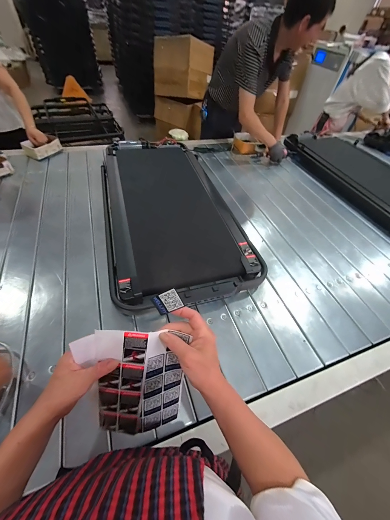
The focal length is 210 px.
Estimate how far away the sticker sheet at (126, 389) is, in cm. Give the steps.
Edge pixels: (75, 362), (179, 362)
Real span ~ 18.1 cm
Apparent span = 179 - 75 = 104 px
Distance from the camera = focal length * real span / apparent span = 210 * 18.1 / 104 = 36.5 cm
